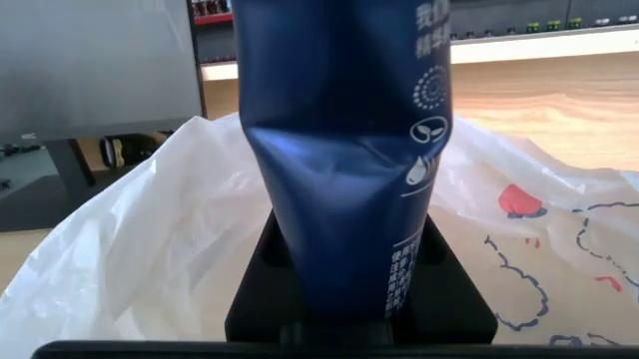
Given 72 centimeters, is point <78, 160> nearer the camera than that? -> Yes
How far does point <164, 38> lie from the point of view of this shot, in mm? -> About 420 millimeters
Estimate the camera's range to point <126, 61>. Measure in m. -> About 0.429 meters
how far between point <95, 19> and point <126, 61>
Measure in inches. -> About 2.6 inches
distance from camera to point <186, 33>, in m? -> About 0.417 meters
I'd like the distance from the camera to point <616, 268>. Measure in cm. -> About 17.6 centimeters
